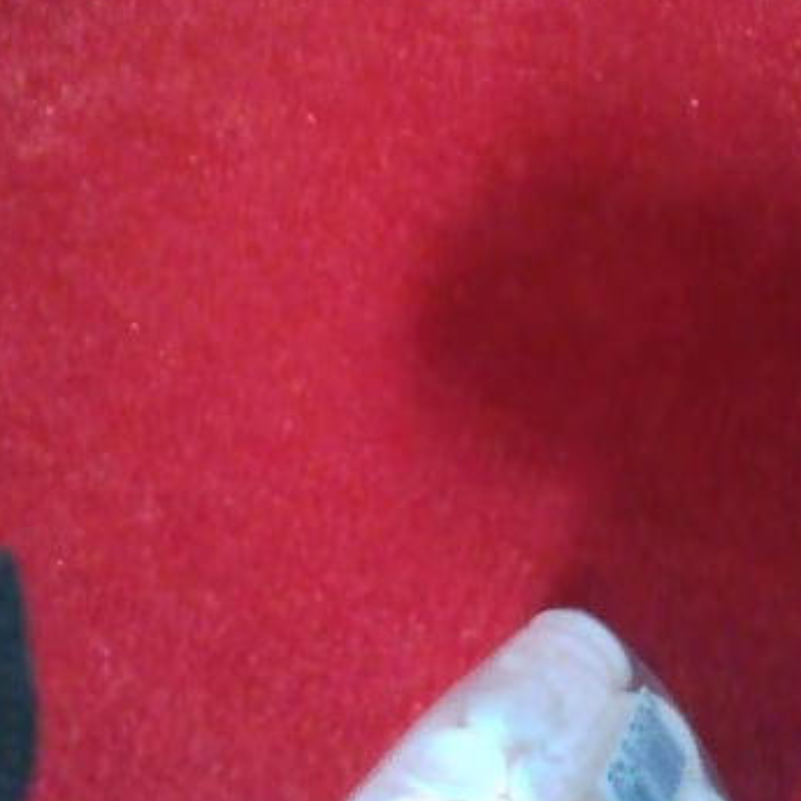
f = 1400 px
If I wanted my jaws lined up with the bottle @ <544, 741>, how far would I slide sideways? 0.3 centimeters to the left
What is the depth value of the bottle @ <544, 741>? roughly 12.0 centimeters
